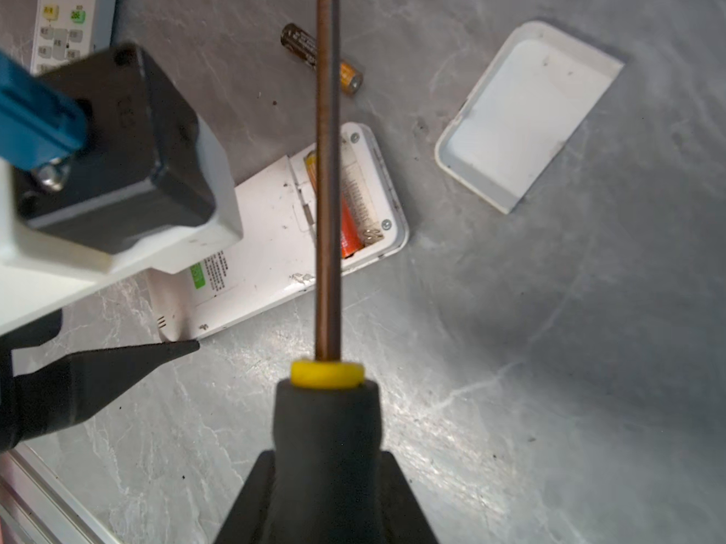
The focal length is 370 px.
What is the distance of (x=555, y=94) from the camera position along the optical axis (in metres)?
0.139

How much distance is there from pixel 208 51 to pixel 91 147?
0.507ft

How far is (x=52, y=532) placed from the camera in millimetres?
250

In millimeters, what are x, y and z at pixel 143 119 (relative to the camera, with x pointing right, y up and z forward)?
(-41, 27, 64)

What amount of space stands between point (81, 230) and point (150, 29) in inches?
7.57

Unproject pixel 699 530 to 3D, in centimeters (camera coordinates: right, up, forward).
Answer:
(11.0, -8.0, 13.8)

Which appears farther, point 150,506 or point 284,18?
point 150,506

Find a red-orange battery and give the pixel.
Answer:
(349, 227)

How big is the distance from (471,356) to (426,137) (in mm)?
86

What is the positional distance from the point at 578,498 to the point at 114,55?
192 mm

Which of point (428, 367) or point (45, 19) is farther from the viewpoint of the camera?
point (45, 19)

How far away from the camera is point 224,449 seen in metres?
0.197

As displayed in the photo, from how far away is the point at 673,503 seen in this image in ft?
0.458

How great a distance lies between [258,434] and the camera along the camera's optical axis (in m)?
0.190

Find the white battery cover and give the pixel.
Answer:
(528, 112)

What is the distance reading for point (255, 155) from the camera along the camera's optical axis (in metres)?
0.181

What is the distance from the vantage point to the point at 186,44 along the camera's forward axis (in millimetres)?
191

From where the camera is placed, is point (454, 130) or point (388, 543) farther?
point (454, 130)

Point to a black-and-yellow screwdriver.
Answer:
(327, 397)

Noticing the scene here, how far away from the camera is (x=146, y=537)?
0.721 ft
